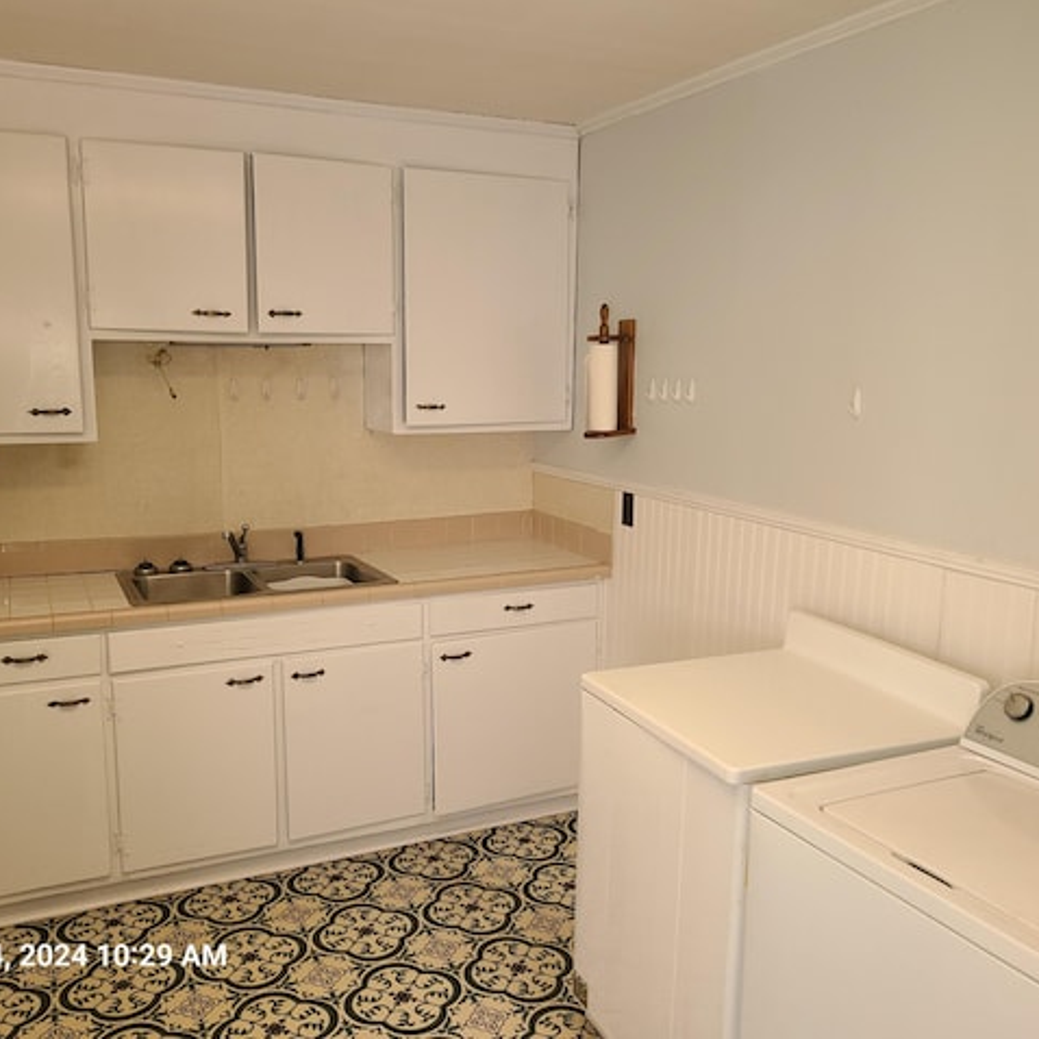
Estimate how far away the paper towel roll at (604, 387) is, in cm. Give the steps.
Edge pixels: (602, 341), (602, 433)
Physical span ~ 29.8 cm
Span in the image = 433 - 341 = 92 px
Focal length ~ 1000 px
Distance = focal length * physical span / span in the image = 1000 * 29.8 / 92 = 323.9 cm
